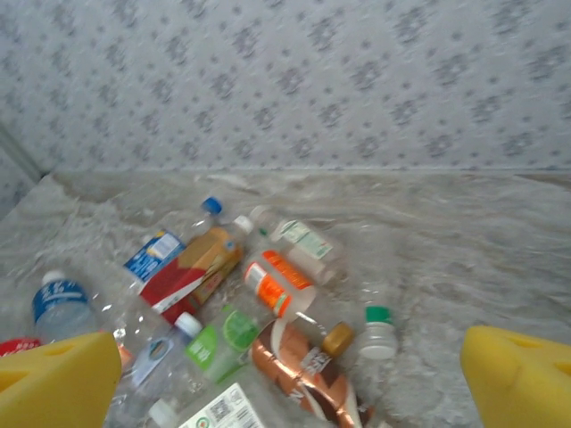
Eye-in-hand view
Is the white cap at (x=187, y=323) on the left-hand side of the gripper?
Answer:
Yep
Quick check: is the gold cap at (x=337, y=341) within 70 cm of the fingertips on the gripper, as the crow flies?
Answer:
Yep
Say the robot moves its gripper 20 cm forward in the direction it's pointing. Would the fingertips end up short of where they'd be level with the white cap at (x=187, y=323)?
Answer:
Yep
